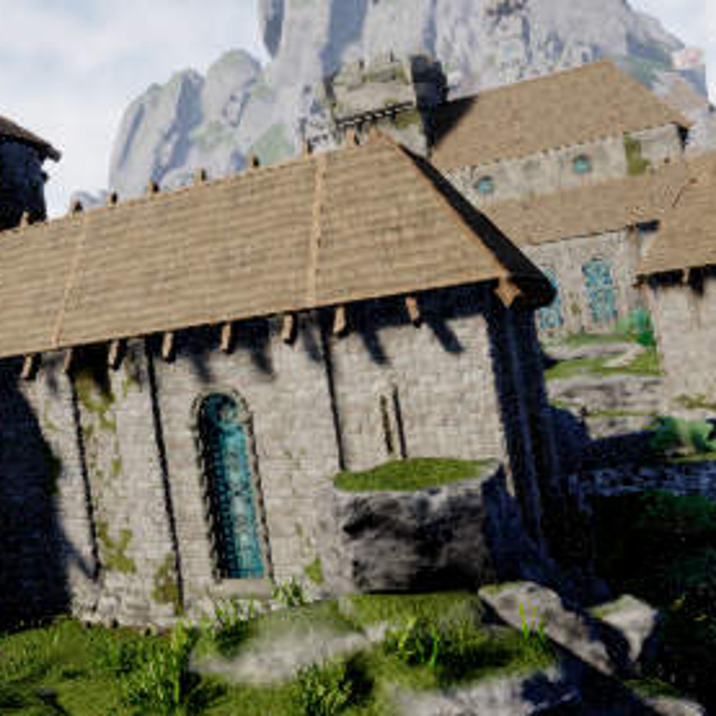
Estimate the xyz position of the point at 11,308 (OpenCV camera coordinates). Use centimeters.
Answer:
(-810, -115, 1824)

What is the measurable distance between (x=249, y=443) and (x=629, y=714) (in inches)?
305

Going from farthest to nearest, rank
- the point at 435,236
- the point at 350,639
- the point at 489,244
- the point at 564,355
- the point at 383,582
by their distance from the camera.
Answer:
the point at 564,355 > the point at 489,244 > the point at 435,236 > the point at 383,582 > the point at 350,639

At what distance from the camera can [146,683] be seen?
12.4m

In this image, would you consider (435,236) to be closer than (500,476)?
No

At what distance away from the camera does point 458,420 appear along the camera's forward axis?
50.1 feet

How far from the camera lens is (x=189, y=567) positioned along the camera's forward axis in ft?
56.2

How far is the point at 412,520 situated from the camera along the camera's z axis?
12063mm

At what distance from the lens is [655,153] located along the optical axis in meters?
53.3

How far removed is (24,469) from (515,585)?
1139 cm

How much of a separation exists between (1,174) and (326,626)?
15302 mm

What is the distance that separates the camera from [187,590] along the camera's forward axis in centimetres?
1721

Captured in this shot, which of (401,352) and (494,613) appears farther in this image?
(401,352)

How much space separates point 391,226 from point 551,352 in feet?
113

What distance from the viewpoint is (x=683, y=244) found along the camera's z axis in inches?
1327

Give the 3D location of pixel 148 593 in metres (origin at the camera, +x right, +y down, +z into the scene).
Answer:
(-4.48, 4.93, 17.25)

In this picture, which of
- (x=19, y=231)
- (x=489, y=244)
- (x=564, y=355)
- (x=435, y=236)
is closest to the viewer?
(x=435, y=236)

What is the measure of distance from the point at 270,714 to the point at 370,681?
4.46ft

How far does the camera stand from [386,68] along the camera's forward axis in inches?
2223

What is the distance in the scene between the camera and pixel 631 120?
53428 millimetres

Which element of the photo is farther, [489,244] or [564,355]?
[564,355]

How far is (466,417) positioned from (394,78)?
46269 mm

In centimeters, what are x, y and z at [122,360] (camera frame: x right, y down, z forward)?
(-497, 4, 1680)
